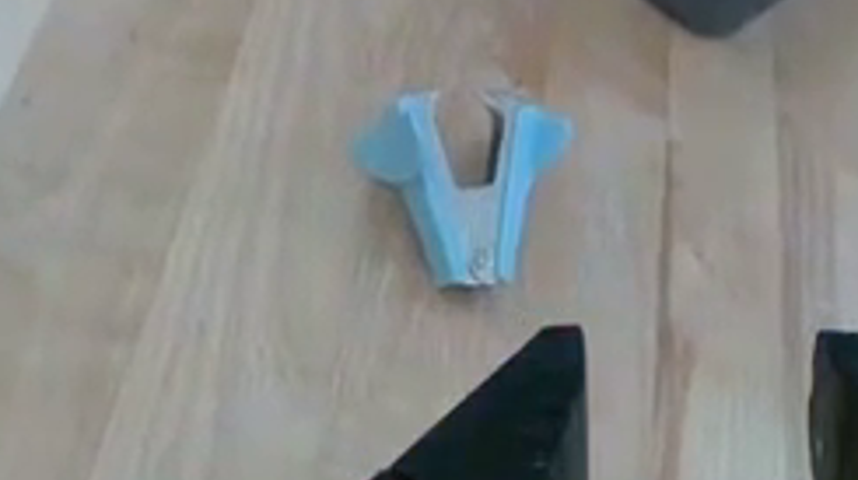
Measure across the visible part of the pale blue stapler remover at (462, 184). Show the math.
Physical span ≈ 4.9 cm
Endpoints: (359, 144), (525, 209)
Apparent span = √((525 - 359)² + (209 - 144)²) = 178 px
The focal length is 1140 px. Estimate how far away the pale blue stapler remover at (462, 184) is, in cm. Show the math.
Distance from the camera = focal length · physical span / apparent span = 1140 · 4.9 / 178 = 31.4 cm
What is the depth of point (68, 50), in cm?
28.6
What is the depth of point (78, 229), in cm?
26.4
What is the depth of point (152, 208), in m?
0.277
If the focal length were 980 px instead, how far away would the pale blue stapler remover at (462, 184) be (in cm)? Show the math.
Distance from the camera = focal length · physical span / apparent span = 980 · 4.9 / 178 = 27.0 cm
